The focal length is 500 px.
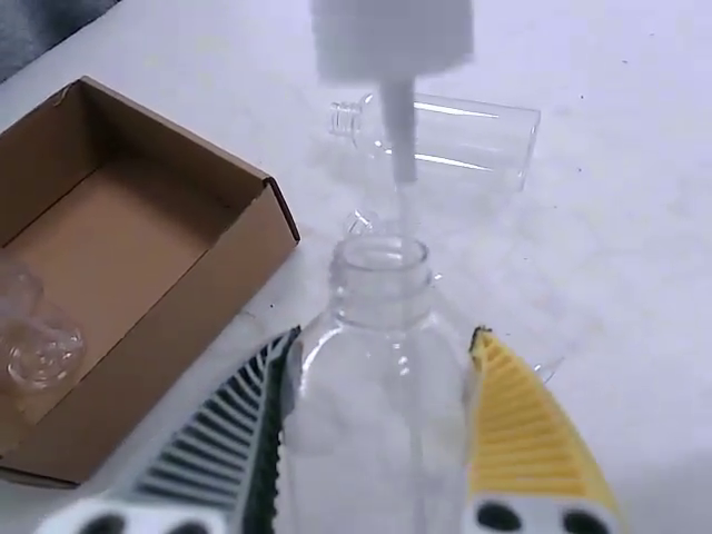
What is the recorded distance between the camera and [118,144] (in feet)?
1.055

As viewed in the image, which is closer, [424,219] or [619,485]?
[619,485]

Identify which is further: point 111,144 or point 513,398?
point 111,144

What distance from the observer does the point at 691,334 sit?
0.217 metres

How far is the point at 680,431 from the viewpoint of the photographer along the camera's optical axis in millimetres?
197

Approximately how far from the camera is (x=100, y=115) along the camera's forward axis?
0.983ft

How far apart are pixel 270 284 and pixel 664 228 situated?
0.199m

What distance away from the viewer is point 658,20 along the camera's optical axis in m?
0.333

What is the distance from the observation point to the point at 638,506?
0.609 feet

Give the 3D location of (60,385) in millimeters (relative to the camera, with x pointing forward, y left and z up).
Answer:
(249, 147, -58)

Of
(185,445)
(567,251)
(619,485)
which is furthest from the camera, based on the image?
(567,251)

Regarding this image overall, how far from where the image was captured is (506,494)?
0.262ft

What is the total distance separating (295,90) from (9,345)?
0.232m

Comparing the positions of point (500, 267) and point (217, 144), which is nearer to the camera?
point (500, 267)

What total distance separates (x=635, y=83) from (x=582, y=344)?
179mm

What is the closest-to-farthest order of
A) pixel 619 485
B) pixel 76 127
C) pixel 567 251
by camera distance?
pixel 619 485 → pixel 567 251 → pixel 76 127

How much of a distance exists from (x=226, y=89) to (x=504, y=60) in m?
0.194

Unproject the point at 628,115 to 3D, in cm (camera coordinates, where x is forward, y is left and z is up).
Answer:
(29.1, -15.6, 8.8)

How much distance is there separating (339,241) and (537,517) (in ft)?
0.677

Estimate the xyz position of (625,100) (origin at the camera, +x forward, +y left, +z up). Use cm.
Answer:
(29.7, -15.8, 9.9)

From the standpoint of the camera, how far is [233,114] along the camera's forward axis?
34.7cm

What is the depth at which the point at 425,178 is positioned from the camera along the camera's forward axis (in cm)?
28.7

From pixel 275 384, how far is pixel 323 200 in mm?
189
